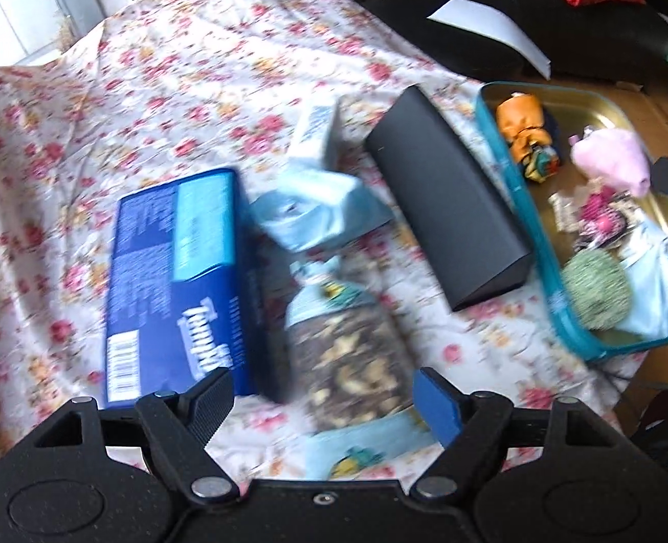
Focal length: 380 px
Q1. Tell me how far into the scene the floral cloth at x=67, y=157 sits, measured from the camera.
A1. The floral cloth at x=67, y=157 is at a depth of 12.6 inches.

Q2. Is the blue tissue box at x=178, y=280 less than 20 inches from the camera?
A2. yes

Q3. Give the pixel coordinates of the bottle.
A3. I'd need a view that shows the bottle, and this one doesn't.

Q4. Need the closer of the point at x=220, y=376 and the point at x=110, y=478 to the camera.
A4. Between the point at x=220, y=376 and the point at x=110, y=478, the one more in the foreground is the point at x=110, y=478.

